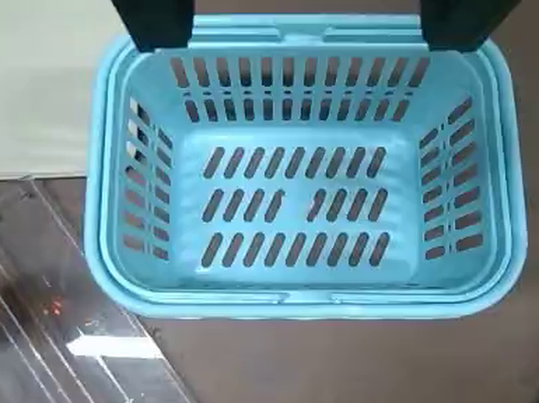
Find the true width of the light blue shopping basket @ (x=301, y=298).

~32.1 cm

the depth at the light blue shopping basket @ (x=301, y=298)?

~39.1 cm

